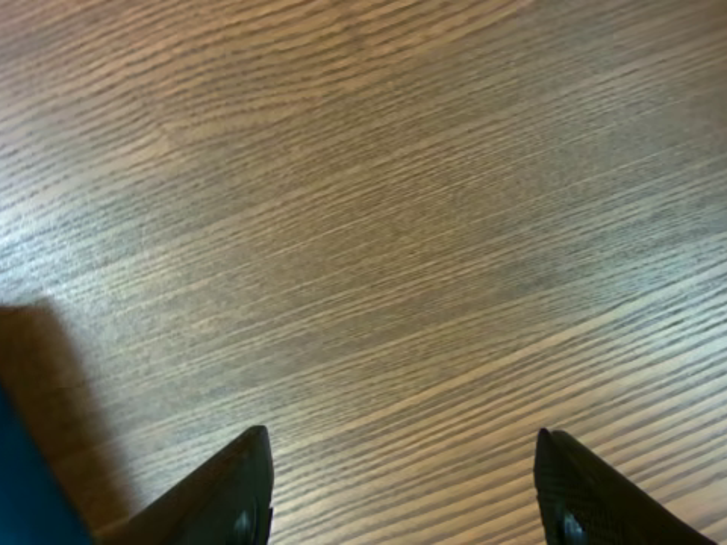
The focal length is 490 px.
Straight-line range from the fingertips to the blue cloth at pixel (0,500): 0.176 m.
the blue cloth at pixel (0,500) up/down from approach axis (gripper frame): Down: 0.077 m.
